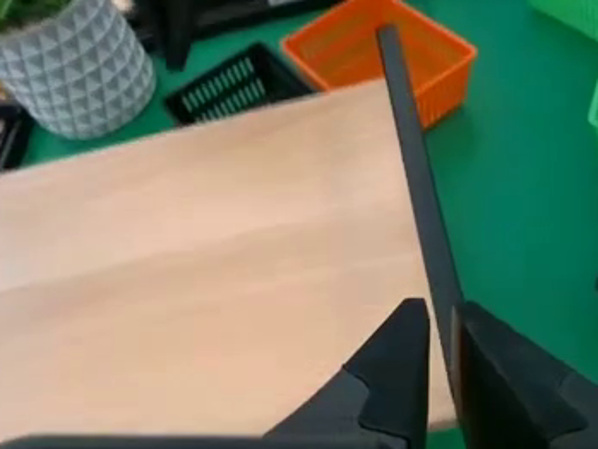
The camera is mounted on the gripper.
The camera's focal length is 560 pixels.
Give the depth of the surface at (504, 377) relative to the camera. The depth of the surface at (504, 377) is 6.8 cm.
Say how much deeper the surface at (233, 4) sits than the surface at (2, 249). Behind the surface at (2, 249), at a greater camera distance, sits the surface at (233, 4), by 34.5 cm.
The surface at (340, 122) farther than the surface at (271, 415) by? How much farther the surface at (340, 122) is than the surface at (271, 415) from the camera: 8.5 cm.
